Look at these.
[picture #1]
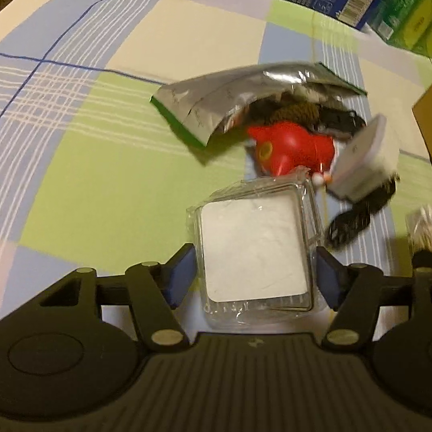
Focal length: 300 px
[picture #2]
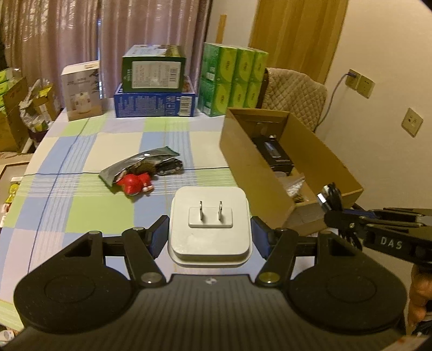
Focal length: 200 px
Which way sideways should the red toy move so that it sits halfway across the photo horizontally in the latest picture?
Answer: right
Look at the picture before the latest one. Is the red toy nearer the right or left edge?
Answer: right
